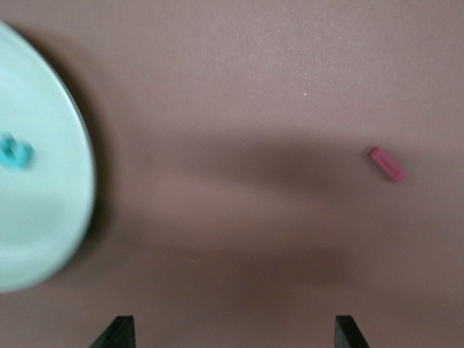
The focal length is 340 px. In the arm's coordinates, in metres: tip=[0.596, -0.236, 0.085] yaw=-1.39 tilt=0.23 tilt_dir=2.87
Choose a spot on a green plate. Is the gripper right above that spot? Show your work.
Green plate: at (33, 155)
Spot straight below the gripper: (255, 243)
Gap right in the picture ≈ -0.159 m
Gap up in the picture ≈ 0.067 m
Picture right, in the arm's axes = (cos(yaw), sin(yaw)) = (cos(-1.39), sin(-1.39)) = (0.180, -0.984)
Picture up, in the arm's axes = (-sin(yaw), cos(yaw)) = (0.984, 0.180)
Move = gap right * picture right + gap up * picture up = -0.159 * (0.180, -0.984) + 0.067 * (0.984, 0.180) = (0.037, 0.169) m
Target = tip + move = (0.596, -0.236) + (0.037, 0.169) = (0.633, -0.067) m
Length of the move = sqrt(0.037^2 + 0.169^2) = 0.173 m
Lined up (within 0.02 m)? 0.173 >= 0.02, so no
